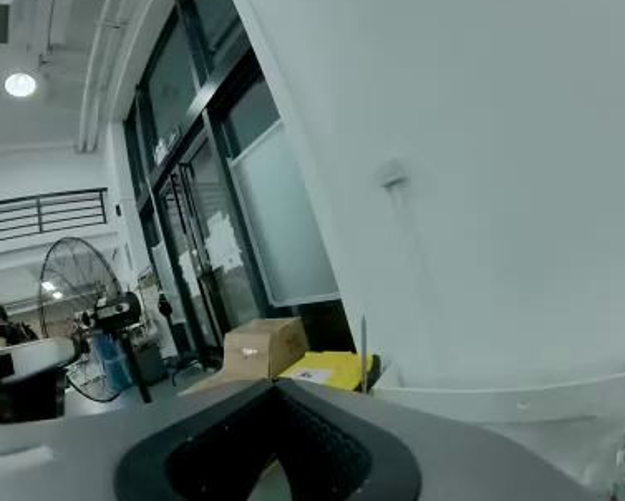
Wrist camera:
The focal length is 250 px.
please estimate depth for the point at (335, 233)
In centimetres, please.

About 105.0 centimetres.

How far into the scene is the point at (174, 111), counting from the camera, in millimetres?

I'd estimate 2457 millimetres.

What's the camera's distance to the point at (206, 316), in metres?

Estimated at 2.568 metres.

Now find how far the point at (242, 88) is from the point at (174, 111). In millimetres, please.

Estimated: 1328 millimetres.

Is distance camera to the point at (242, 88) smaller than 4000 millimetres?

Yes.

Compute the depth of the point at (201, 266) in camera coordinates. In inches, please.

About 91.1 inches.

